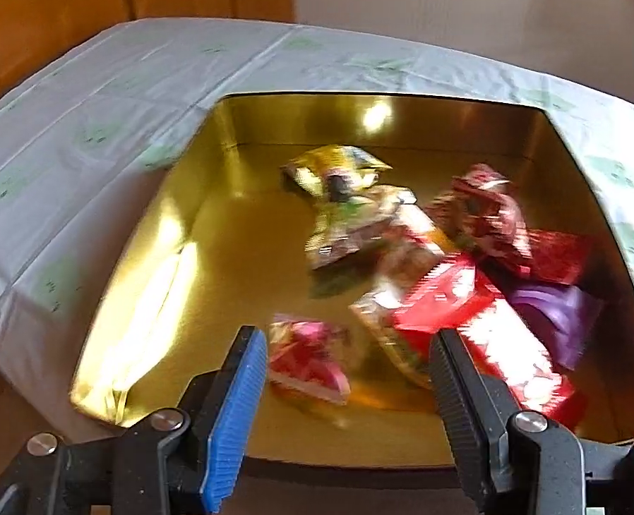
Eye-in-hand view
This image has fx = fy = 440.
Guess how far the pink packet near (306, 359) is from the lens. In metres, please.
About 0.204 m.
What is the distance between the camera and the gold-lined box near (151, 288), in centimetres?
About 25.4 cm.
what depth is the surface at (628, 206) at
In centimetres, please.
About 29.9 cm.
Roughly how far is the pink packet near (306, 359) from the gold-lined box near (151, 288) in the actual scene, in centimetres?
About 11.2 cm.
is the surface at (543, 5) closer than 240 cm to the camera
Yes.
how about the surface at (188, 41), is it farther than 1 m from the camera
No.
